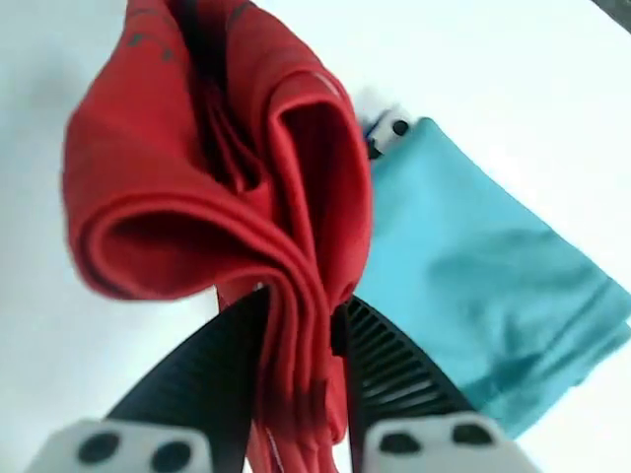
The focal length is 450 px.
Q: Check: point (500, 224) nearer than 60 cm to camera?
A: yes
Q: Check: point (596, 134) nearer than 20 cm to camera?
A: no
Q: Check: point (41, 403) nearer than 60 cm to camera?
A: yes
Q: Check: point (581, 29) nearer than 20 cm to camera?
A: no
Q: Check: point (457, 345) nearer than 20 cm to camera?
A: no
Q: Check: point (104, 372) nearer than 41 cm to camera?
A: yes
